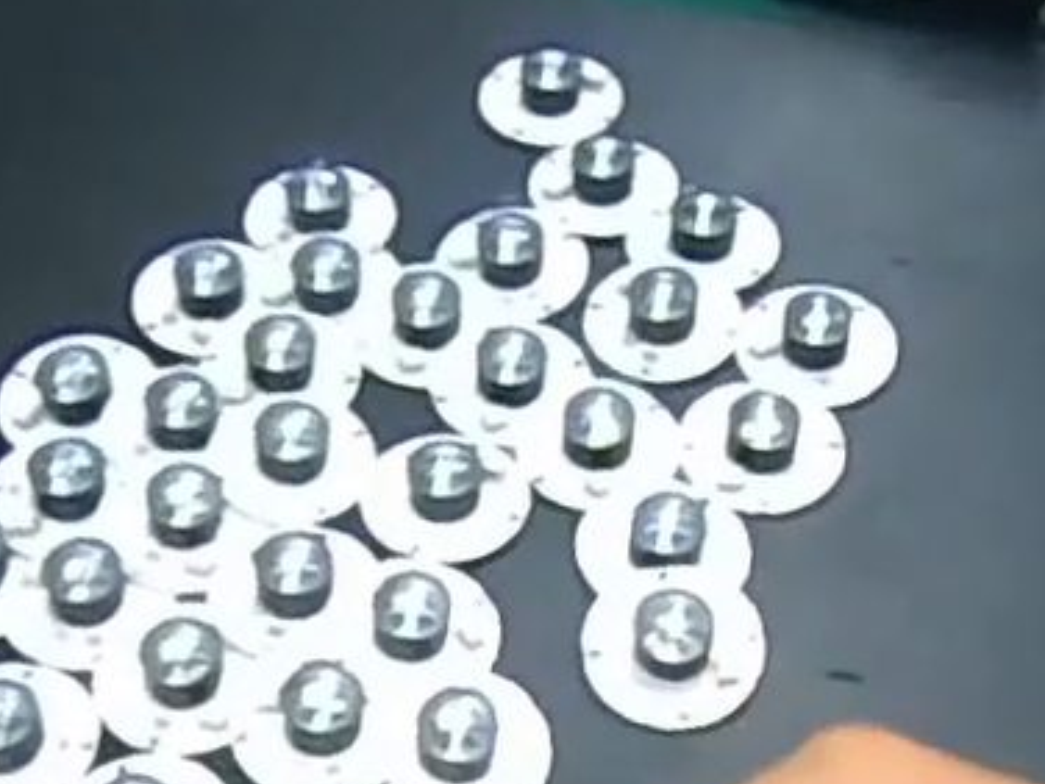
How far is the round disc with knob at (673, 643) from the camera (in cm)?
41.6
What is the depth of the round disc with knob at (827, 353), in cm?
47.6
